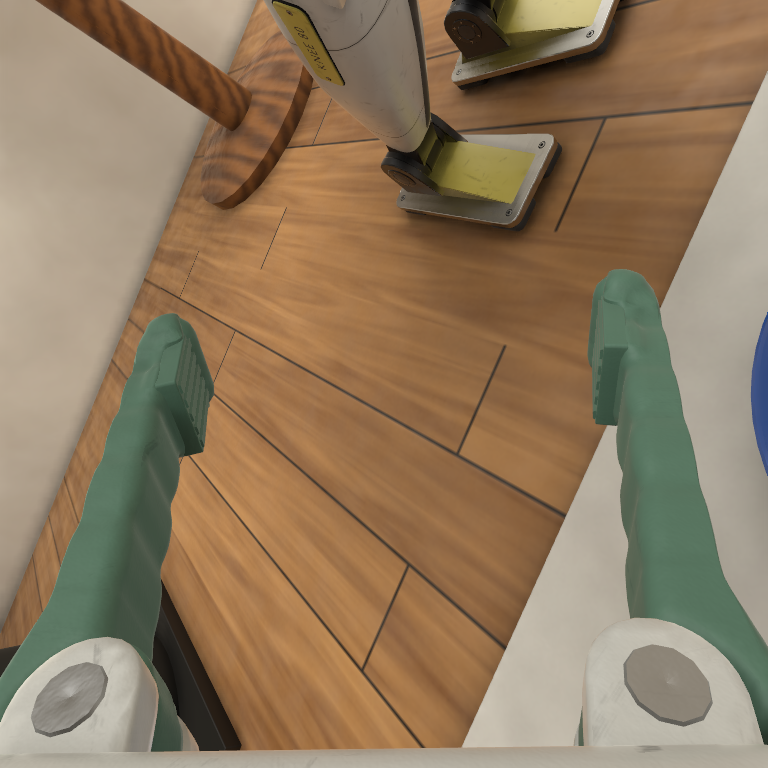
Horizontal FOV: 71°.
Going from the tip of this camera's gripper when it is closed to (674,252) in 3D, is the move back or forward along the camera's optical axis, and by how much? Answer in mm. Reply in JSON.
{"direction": "forward", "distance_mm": 292}

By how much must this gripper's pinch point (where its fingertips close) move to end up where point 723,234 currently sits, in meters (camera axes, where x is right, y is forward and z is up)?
(0.265, 0.245, 0.102)

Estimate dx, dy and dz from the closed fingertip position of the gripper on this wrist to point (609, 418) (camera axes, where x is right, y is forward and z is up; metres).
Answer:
(0.058, -0.034, -0.025)

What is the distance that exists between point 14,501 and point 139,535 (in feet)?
5.947

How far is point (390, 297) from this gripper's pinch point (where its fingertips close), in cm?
56.7

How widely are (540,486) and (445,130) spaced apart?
0.424m

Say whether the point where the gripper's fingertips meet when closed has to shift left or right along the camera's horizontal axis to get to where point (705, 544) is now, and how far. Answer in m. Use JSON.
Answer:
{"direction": "right", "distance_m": 0.047}

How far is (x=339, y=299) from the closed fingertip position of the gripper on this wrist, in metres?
0.659

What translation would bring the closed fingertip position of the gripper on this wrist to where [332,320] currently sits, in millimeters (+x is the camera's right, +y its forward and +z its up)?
(-81, 643, 82)

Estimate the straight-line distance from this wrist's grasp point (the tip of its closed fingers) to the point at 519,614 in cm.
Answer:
39.3

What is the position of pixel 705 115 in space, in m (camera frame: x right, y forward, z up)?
(0.290, 0.482, 0.243)

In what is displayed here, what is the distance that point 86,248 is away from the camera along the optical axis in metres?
1.485

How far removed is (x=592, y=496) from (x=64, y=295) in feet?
5.019

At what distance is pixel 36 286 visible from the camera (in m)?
1.442

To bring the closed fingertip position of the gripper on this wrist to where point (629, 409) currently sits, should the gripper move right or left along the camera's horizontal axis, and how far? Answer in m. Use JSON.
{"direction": "right", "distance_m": 0.051}

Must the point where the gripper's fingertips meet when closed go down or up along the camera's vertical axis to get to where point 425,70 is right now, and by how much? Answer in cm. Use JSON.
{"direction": "up", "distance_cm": 27.0}

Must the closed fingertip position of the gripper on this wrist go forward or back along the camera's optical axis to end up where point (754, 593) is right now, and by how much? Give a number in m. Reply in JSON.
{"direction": "forward", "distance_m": 0.170}

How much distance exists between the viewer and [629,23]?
572mm

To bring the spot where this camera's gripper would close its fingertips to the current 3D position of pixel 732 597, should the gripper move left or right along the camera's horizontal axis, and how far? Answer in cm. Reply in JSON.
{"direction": "right", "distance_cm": 4.6}

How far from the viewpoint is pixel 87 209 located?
146.0cm
